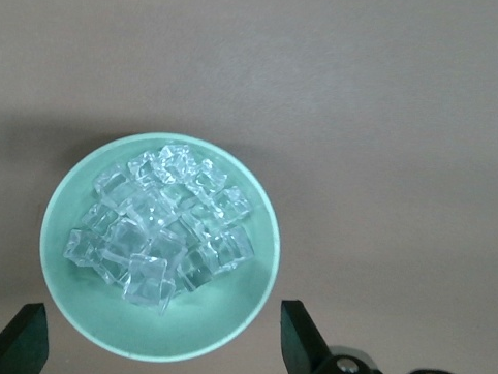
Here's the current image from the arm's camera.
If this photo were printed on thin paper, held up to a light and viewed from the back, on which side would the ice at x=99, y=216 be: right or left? right
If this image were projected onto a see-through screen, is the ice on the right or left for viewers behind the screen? right
